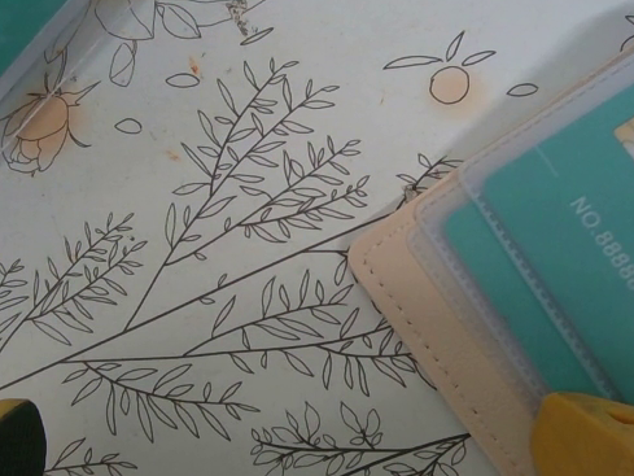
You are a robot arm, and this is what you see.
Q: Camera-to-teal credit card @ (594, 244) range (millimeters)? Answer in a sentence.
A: The distance from the camera to the teal credit card @ (594, 244) is 97 mm.
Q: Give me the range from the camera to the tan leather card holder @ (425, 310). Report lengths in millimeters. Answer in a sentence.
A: As far as I can tell, the tan leather card holder @ (425, 310) is 104 mm from the camera.
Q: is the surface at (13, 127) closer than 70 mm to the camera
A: No.
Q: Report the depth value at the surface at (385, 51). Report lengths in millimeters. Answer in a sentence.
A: From the lens, the surface at (385, 51) is about 110 mm away.
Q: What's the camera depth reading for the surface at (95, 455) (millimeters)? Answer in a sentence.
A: The camera sees the surface at (95, 455) at a depth of 104 mm.
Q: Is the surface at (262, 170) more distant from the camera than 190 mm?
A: No.
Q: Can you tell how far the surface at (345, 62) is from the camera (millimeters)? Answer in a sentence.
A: The estimated depth of the surface at (345, 62) from the camera is 110 mm.
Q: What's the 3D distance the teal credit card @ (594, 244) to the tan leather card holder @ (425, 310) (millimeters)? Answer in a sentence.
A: Measured point to point, the teal credit card @ (594, 244) and the tan leather card holder @ (425, 310) are 33 mm apart.
